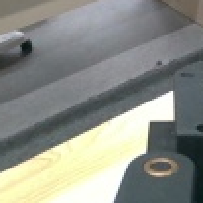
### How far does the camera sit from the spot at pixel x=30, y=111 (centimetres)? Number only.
164.5

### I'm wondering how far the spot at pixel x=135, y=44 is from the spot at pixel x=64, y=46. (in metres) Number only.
0.330

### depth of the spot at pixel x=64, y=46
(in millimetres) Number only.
1969

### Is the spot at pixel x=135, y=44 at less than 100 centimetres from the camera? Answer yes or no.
no

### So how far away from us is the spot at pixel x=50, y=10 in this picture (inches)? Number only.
58.2

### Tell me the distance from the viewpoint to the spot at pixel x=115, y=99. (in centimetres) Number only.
159.0

